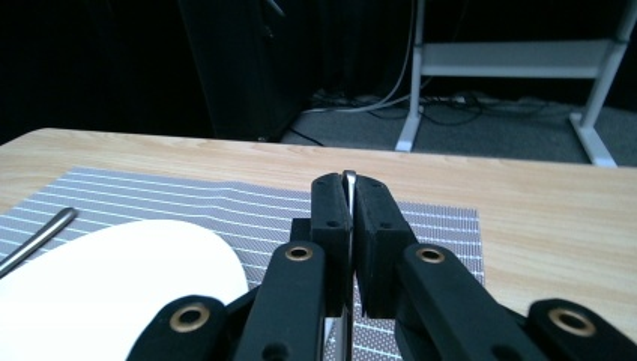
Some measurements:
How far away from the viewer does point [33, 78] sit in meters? 1.038 m.
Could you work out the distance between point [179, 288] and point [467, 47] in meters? 1.554 m.
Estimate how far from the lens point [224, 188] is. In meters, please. 0.319 m.
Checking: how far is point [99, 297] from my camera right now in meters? 0.225 m.
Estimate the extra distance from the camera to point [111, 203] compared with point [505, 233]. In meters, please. 0.092 m.
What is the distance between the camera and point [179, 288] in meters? 0.222 m.
